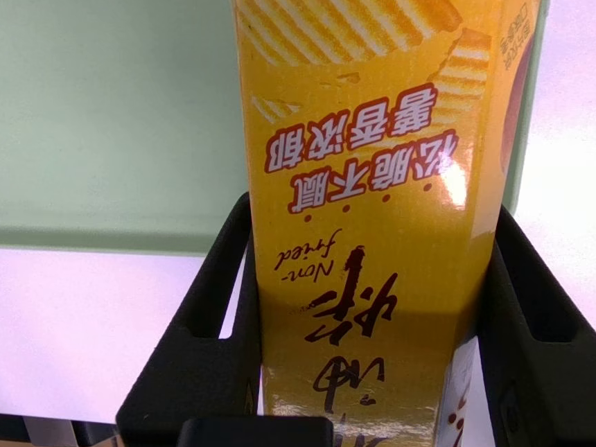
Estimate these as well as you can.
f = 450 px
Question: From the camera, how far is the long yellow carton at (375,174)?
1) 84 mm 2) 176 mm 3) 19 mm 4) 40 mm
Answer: 1)

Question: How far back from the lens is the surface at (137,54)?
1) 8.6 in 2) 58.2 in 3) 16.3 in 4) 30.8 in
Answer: 1)

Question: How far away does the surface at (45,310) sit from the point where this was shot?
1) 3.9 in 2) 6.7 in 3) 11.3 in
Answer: 3)

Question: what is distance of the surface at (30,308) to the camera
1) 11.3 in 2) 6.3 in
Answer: 1)

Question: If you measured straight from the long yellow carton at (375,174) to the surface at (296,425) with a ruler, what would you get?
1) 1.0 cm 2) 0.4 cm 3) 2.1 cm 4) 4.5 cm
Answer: 4)

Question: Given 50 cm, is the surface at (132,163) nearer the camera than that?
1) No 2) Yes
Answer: 2)

